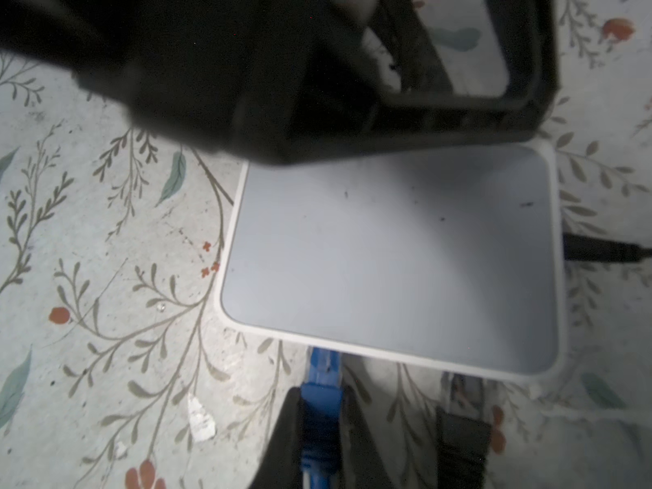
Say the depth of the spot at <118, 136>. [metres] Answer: 0.138
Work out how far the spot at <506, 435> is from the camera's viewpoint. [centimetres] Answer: 9.1
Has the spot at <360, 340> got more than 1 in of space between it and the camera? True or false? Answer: True.
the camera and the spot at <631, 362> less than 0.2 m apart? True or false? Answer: True.
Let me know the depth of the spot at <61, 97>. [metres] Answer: 0.149
